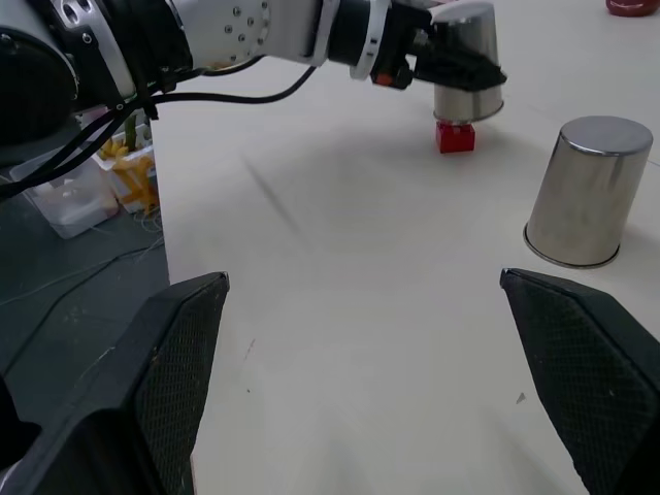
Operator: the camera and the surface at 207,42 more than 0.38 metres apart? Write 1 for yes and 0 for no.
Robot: 0
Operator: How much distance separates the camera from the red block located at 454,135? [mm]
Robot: 357 millimetres
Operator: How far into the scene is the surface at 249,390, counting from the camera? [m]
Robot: 0.221 metres
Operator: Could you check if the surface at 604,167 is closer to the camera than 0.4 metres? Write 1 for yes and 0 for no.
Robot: 1
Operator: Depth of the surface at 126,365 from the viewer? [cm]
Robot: 6.1 centimetres
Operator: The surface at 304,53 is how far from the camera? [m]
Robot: 0.294 metres
